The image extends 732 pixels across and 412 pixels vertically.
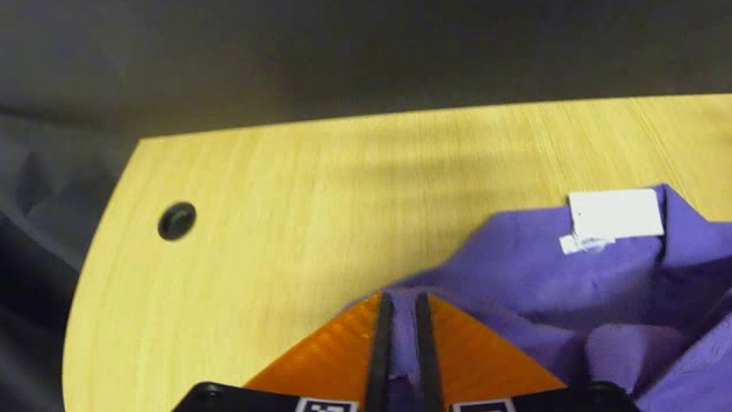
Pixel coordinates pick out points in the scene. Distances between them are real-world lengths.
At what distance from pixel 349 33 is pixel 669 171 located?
375 millimetres

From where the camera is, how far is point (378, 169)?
1.310 ft

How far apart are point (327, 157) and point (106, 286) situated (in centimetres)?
34.2

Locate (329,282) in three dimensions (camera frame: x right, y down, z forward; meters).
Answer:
(-0.034, 0.081, 0.338)

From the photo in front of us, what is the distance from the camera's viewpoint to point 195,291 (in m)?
0.357

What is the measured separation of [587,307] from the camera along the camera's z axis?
0.872ft

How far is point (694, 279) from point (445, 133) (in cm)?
32.3

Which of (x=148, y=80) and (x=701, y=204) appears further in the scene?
(x=148, y=80)

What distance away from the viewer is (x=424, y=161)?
0.392 meters

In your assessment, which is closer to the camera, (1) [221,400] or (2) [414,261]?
(1) [221,400]

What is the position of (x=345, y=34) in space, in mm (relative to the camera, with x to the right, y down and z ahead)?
(-21, -166, 290)

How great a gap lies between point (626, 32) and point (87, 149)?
2.561ft

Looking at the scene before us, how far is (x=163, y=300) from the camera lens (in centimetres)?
35.5

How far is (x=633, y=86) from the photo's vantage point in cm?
33.2

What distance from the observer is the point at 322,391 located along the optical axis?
0.088 m

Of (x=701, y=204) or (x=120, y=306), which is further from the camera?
(x=120, y=306)

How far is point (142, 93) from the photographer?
1.226 ft

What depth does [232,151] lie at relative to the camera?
461 millimetres

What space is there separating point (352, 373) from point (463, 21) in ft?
0.967

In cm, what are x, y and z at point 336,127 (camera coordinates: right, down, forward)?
(-3.8, -10.8, 44.7)

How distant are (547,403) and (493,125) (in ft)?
1.239

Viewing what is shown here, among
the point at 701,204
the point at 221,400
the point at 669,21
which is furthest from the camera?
the point at 701,204

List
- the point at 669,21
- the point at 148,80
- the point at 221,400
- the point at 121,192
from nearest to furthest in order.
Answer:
the point at 221,400
the point at 669,21
the point at 148,80
the point at 121,192
